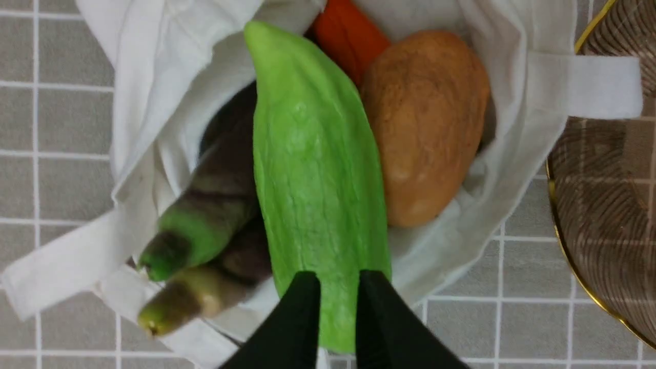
Ranking point (333,232) and point (123,76) by depth, the farther comes out as point (123,76).
A string stretched from point (244,209) to point (127,218) would measure 6.0 centimeters.
From the lens, point (281,51) is about 16.3 centimeters away.
The image puts point (287,94) at a depth of 15.9 centimeters.
Relative to the camera, point (449,110) sits at a depth of 19.2 centimeters.
Relative to the camera, point (127,218) sits at a depth of 20.4 centimeters.
Measured from the camera, point (244,209) is 18.1 centimeters away.
